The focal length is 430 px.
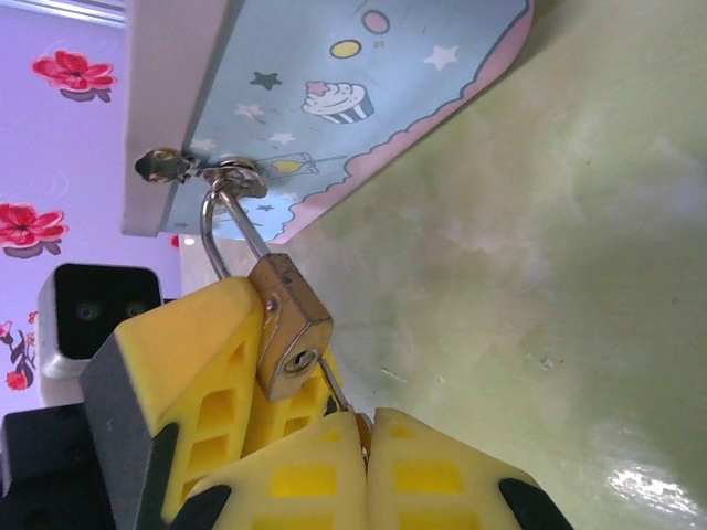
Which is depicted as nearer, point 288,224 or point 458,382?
point 458,382

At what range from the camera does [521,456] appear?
4.44 inches

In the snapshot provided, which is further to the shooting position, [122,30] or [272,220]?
[122,30]

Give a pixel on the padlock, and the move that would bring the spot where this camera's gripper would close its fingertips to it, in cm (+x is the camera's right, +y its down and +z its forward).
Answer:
(289, 322), offset (-1.7, -2.3, 0.7)

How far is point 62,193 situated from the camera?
0.69 meters

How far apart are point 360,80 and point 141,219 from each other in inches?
4.21

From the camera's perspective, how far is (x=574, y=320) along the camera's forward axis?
0.10 metres

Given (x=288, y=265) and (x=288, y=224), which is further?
(x=288, y=224)

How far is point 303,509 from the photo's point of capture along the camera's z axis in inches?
2.31

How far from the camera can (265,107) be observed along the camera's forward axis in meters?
0.12

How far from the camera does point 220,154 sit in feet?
0.44

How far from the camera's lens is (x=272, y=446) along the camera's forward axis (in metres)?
0.08

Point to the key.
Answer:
(340, 392)

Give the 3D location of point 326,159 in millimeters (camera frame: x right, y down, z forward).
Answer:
(-10, -37, 149)

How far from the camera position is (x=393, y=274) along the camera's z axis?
0.16 metres

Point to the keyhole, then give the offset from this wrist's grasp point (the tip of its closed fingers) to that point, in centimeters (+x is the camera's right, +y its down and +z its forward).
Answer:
(296, 359), offset (-1.6, -1.4, 1.2)

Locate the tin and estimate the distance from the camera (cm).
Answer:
(365, 99), 11.9 cm

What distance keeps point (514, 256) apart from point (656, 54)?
5.2 cm

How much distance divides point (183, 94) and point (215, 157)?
0.03m

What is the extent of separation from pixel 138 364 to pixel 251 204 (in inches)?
3.57

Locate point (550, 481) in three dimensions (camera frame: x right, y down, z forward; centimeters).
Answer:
(4.8, 5.4, 10.5)
